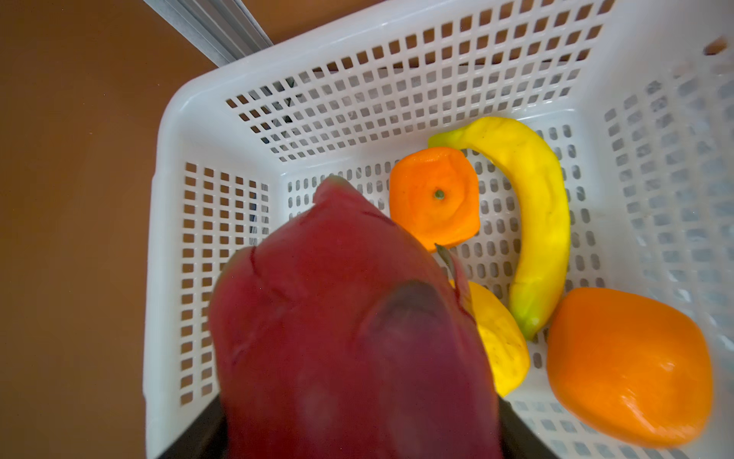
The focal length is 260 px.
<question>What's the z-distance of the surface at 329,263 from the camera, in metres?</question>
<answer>Somewhere near 0.067 m.</answer>
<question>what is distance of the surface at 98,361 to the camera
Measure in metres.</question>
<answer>About 0.197 m from the camera.</answer>
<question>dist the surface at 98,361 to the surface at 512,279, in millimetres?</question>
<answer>Around 322 mm, point to point.</answer>
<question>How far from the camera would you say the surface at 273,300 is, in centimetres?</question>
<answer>I'd say 6.2 cm.</answer>
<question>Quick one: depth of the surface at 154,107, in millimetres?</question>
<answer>Depth: 215 mm.</answer>
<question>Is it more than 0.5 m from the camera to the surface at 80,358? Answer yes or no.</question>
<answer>No.</answer>
